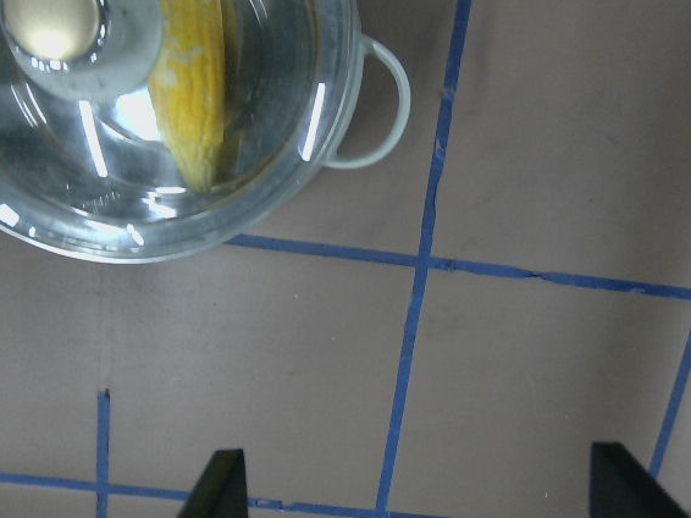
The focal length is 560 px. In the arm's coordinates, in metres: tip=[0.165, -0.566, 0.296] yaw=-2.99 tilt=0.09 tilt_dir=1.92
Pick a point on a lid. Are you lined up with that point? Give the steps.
Lid: pixel (162, 97)
Going straight down, the gripper lands at: (381, 258)
Offset right in the image ≈ -0.130 m
Offset up in the image ≈ 0.118 m
Image right, in the arm's axes = (cos(yaw), sin(yaw)) = (cos(-2.99), sin(-2.99)) = (-0.989, -0.151)
Image up, in the arm's axes = (-sin(yaw), cos(yaw)) = (0.151, -0.989)
Move = offset right × image right + offset up × image up = -0.130 × (-0.989, -0.151) + 0.118 × (0.151, -0.989) = (0.146, -0.097) m
Goal = tip + move = (0.165, -0.566) + (0.146, -0.097) = (0.311, -0.663) m
Distance to move = √(0.146² + (-0.097)²) = 0.175 m
Lined up (within 0.02 m)? 0.175 ≥ 0.02, so no
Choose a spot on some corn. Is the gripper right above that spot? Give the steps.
Corn: pixel (189, 72)
Going straight down, the gripper lands at: (381, 258)
Offset right in the image ≈ -0.112 m
Offset up in the image ≈ 0.130 m
Image right, in the arm's axes = (cos(yaw), sin(yaw)) = (cos(-2.99), sin(-2.99)) = (-0.989, -0.151)
Image up, in the arm's axes = (-sin(yaw), cos(yaw)) = (0.151, -0.989)
Move = offset right × image right + offset up × image up = -0.112 × (-0.989, -0.151) + 0.130 × (0.151, -0.989) = (0.130, -0.112) m
Goal = tip + move = (0.165, -0.566) + (0.130, -0.112) = (0.295, -0.678) m
Distance to move = √(0.130² + (-0.112)²) = 0.172 m
Lined up (within 0.02 m)? 0.172 ≥ 0.02, so no
